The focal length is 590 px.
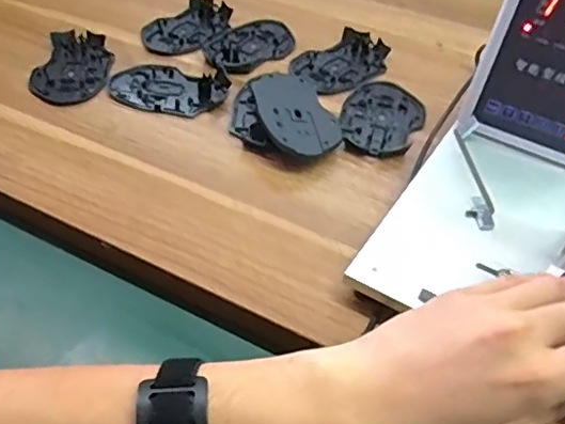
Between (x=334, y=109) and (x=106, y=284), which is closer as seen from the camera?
(x=106, y=284)

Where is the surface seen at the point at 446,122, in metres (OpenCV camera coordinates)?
(0.138, -0.075, 0.540)

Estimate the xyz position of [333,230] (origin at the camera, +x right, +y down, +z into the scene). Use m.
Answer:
(0.039, 0.015, 0.474)

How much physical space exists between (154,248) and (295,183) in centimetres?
13.6

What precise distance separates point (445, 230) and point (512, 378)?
18.5 cm

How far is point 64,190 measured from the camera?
1.549 ft

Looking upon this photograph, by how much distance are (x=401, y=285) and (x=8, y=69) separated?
0.456m

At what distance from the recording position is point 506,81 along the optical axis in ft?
1.646

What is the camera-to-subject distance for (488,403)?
281mm

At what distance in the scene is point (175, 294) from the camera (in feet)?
1.424

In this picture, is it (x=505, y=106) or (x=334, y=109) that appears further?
(x=334, y=109)

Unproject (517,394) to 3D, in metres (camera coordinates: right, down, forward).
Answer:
(0.105, 0.083, 0.278)

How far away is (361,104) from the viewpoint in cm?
59.6

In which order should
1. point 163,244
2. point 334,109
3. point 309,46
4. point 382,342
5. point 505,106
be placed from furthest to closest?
point 309,46, point 334,109, point 505,106, point 163,244, point 382,342

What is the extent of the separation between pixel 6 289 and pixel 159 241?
0.415 feet

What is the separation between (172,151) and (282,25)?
0.243 meters

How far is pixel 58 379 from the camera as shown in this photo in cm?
29.6

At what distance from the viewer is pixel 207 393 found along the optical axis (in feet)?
0.947

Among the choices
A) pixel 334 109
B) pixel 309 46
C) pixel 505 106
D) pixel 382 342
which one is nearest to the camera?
pixel 382 342

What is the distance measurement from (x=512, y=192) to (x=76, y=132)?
369 millimetres

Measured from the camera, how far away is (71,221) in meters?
0.454

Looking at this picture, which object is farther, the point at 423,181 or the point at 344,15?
the point at 344,15

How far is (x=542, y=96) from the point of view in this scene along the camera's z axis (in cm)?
49.5
